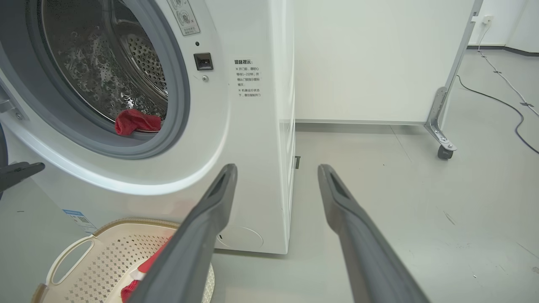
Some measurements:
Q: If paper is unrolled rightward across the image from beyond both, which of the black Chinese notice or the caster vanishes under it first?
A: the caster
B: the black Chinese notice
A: B
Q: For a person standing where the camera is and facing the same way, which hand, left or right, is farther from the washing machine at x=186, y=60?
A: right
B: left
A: A
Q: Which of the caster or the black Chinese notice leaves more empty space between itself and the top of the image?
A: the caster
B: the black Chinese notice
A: A
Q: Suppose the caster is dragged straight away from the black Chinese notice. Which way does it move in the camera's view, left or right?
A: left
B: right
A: B
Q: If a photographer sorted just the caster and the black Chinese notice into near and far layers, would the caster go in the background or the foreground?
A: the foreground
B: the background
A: B
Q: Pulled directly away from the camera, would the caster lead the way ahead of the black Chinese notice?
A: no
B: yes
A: B
